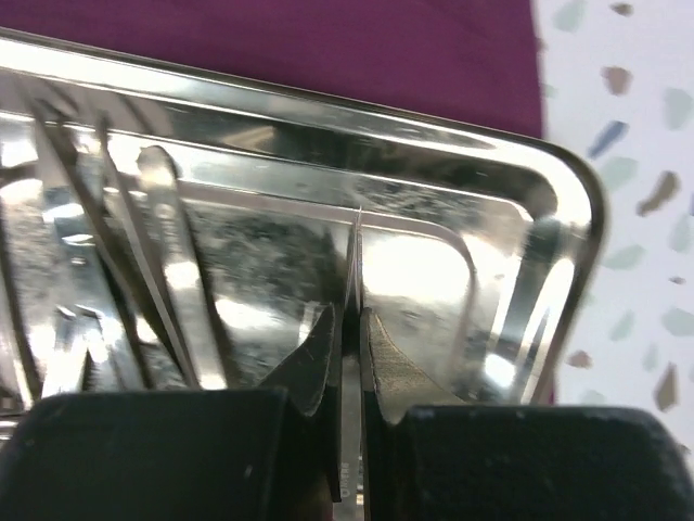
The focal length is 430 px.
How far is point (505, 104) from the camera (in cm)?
14.3
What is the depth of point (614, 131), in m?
0.15
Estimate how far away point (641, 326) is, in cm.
18.4
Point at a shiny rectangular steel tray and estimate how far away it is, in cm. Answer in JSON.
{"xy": [483, 223], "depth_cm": 15.4}
